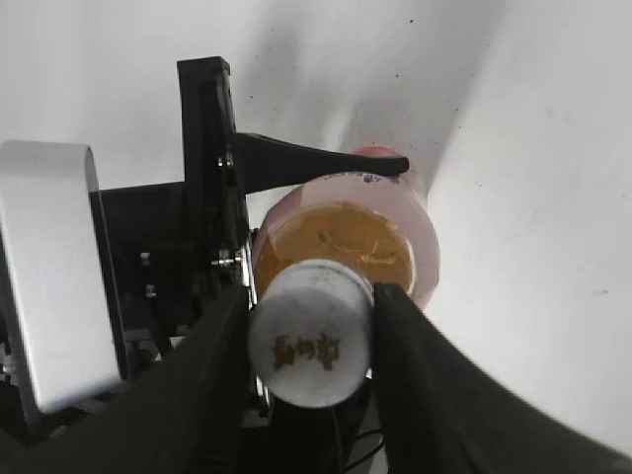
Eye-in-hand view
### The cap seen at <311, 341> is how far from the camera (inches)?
Approximately 3.9 in.

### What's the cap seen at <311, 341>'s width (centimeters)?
Looks like 2.5 cm.

